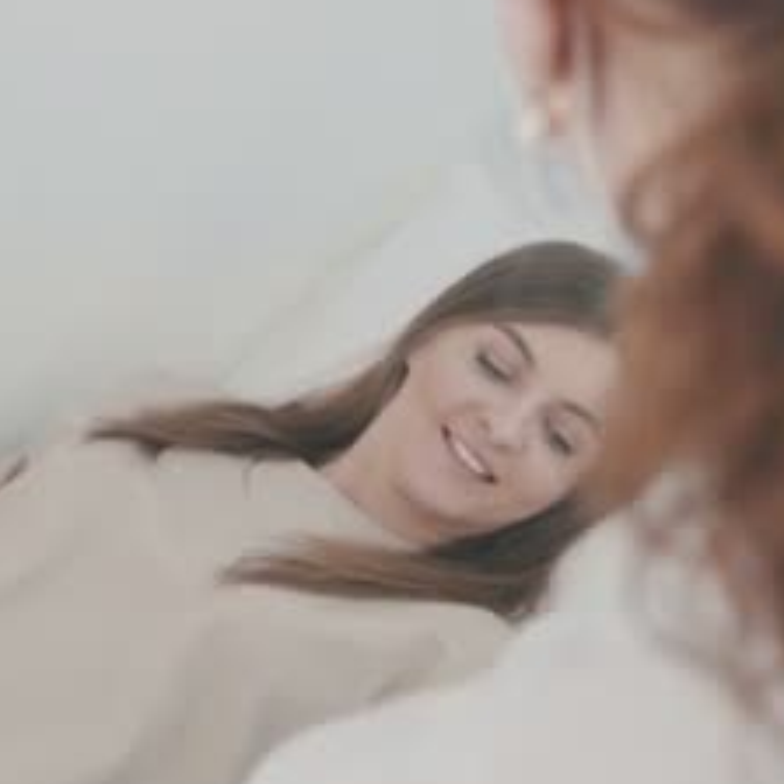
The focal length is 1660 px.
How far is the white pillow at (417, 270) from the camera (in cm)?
143.6
